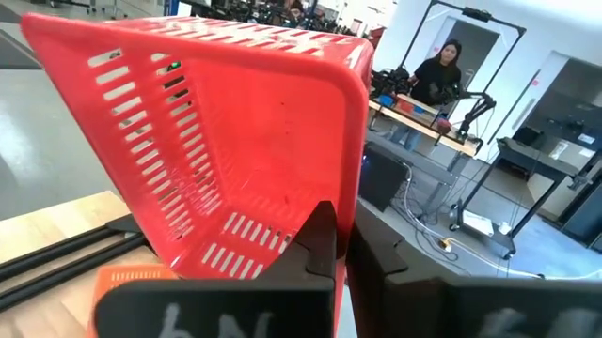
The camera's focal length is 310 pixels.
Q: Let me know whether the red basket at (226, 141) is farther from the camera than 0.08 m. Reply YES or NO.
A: YES
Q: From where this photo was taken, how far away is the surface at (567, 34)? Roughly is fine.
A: around 3.7 m
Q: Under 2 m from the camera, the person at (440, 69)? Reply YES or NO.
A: NO
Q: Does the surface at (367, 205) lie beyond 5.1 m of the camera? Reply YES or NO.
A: NO
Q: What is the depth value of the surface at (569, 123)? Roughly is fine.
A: around 2.5 m
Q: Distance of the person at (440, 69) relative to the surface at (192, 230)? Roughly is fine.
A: around 3.3 m
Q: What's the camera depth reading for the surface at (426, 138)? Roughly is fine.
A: around 2.9 m
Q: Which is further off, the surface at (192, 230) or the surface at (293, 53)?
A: the surface at (192, 230)
